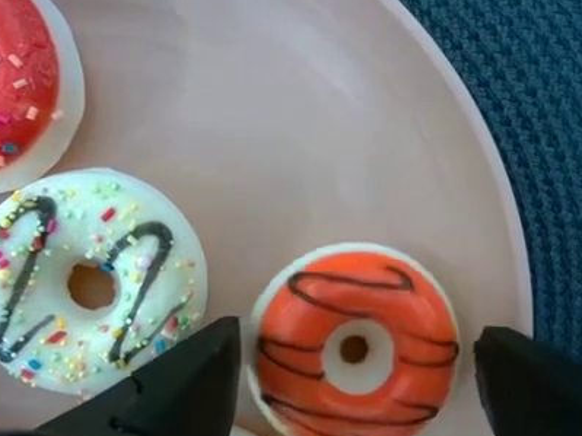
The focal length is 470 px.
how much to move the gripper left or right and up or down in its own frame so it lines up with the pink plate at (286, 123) left: 0.019 m / up: 0.047 m
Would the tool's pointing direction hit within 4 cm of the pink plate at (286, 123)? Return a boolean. false
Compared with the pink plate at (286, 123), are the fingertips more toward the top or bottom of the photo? bottom
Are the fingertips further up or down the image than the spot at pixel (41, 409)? up
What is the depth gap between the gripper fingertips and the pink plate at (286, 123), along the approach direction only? 0.023 m
